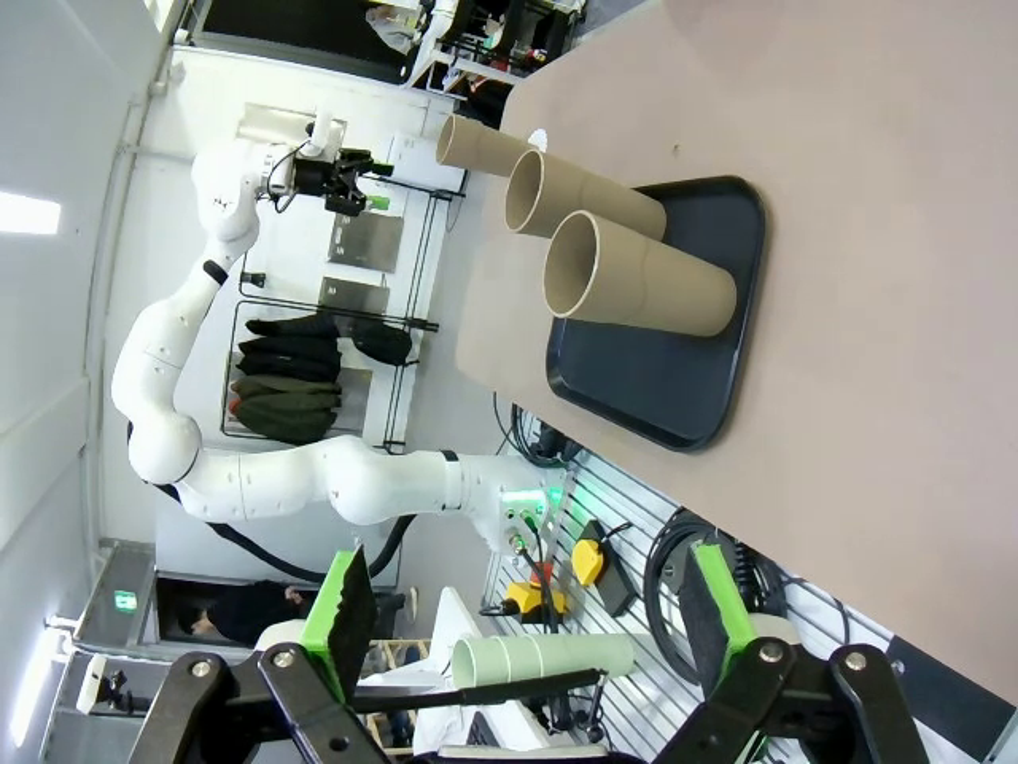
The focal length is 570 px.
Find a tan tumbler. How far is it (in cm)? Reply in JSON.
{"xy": [610, 274], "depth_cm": 41.3}
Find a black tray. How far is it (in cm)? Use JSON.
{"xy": [656, 382], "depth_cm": 58.1}
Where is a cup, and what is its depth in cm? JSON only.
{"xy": [468, 144], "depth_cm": 84.2}
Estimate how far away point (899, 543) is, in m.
0.316
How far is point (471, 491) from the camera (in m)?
0.981
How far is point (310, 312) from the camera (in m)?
4.042
